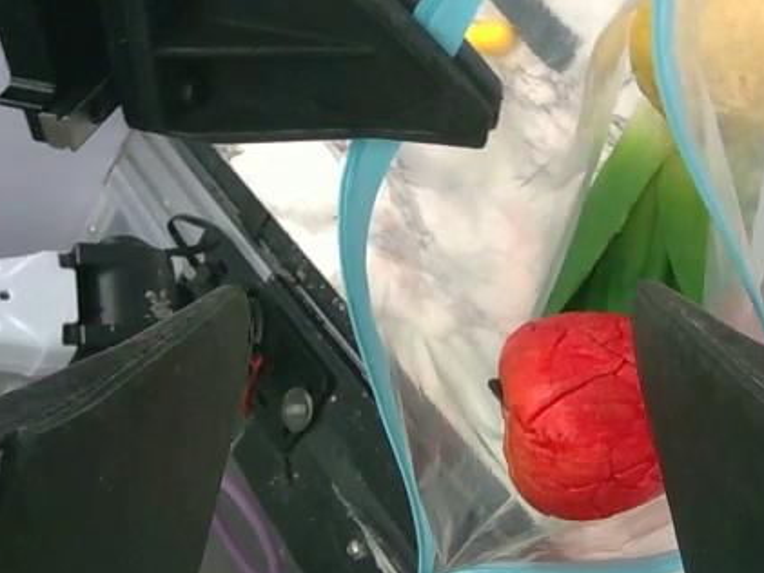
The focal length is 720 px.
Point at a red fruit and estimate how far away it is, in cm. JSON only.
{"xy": [577, 437], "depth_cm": 20.0}
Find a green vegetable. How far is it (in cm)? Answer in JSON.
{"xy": [641, 147], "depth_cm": 30.1}
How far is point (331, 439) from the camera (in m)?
0.476
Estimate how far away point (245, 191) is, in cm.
58.4
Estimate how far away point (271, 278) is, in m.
0.540
